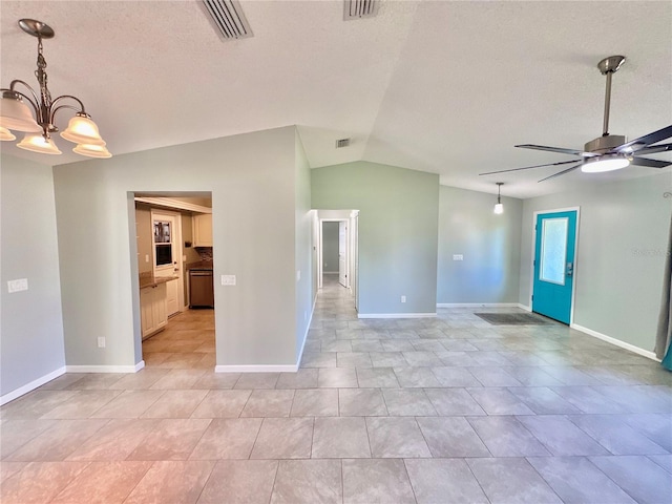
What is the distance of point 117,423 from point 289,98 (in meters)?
3.25

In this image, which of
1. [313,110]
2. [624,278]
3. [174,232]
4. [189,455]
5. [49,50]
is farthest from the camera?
[174,232]

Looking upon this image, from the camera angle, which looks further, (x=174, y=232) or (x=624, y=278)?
(x=174, y=232)

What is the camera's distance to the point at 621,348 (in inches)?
157

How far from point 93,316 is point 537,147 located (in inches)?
184

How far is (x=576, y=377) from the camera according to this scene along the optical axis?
316cm

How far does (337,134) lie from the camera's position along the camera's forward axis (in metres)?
3.61

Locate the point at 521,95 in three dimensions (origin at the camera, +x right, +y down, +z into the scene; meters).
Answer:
(1.59, -1.35, 2.35)

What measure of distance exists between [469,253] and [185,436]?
598 cm

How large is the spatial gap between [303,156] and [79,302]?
334 cm

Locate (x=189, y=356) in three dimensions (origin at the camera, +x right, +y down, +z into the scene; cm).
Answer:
(-198, 141, 369)

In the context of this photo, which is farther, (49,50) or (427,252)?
(427,252)

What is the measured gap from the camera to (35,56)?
1.60 m

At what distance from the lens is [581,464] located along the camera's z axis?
1.94 meters

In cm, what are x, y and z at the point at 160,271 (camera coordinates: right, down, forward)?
(-344, 38, 534)

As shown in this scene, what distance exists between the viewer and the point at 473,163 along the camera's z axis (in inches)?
168

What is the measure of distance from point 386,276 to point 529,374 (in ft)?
8.78

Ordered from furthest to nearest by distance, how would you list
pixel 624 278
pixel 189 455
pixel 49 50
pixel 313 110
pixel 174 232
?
1. pixel 174 232
2. pixel 624 278
3. pixel 313 110
4. pixel 189 455
5. pixel 49 50

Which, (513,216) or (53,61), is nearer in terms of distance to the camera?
(53,61)

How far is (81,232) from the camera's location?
3127 millimetres

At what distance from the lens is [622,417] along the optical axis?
8.03 feet

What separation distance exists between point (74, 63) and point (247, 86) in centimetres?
107

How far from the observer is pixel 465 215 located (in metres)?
6.12
